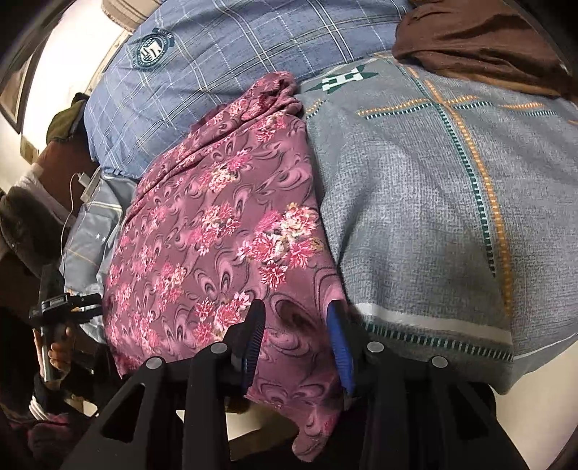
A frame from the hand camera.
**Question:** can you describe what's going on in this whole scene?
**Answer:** a pinkish-purple floral cloth is draped over a piece of denim-look furniture, with a blue grid-patterned cushion behind it. black gripper fingers reach in from the bottom, and a hand is near another black device on the left. some brown fabric is bunched up at the top right.

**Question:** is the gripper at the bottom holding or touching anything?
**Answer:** its fingers are open around the lower part of the floral cloth, but it doesn't look clamped shut on it.

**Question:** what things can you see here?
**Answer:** there's a floral cloth, denim-style upholstery, a blue patterned cushion, brown fabric, black gripper fingers, and a hand by a black device.

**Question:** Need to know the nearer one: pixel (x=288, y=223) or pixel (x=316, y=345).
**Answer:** pixel (x=316, y=345)

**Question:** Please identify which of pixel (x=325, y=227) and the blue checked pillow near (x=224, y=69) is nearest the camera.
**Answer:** pixel (x=325, y=227)

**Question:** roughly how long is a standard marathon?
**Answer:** about 42.2 km

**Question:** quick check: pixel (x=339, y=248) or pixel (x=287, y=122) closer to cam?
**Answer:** pixel (x=339, y=248)

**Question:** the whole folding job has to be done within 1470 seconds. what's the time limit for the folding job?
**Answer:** the limit is 1470 seconds.

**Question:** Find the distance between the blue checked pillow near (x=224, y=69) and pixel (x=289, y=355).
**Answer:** 518mm

